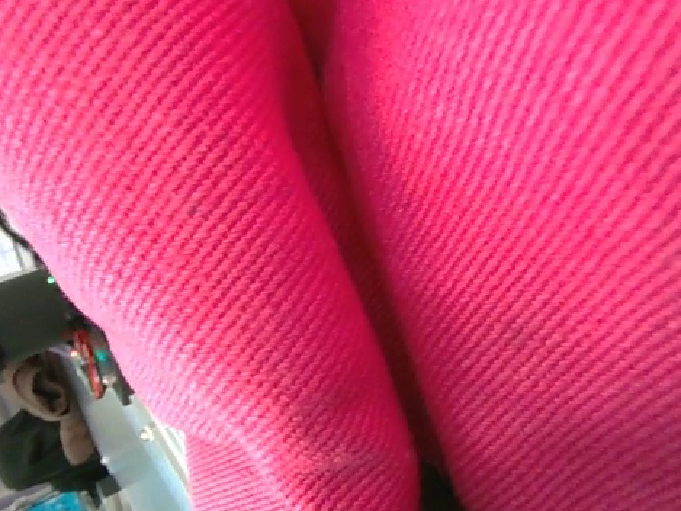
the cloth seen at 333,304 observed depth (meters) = 0.072
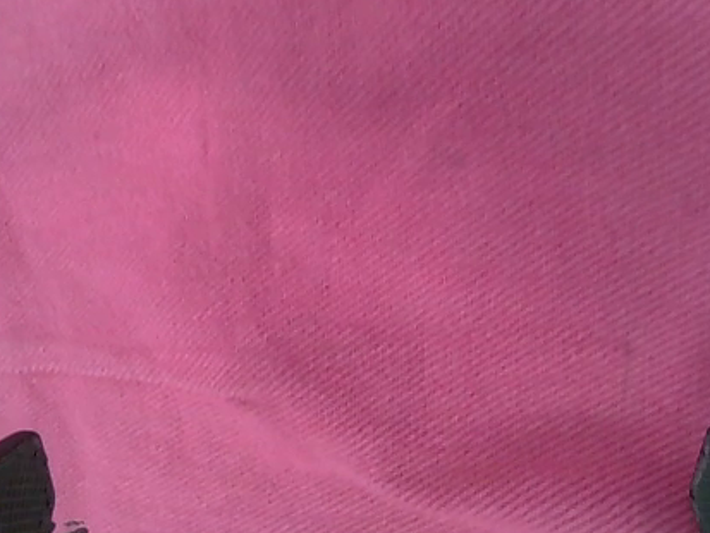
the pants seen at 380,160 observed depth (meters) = 0.116
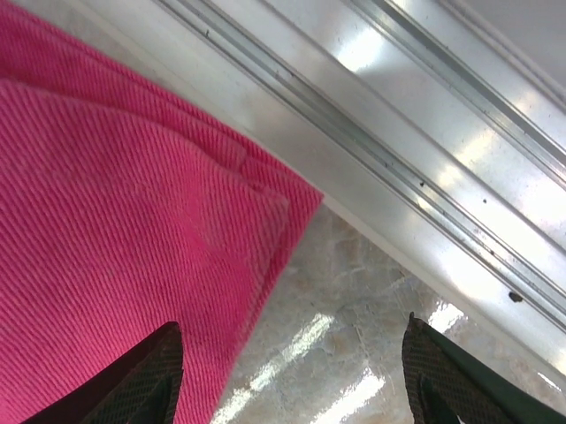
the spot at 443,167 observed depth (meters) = 0.096
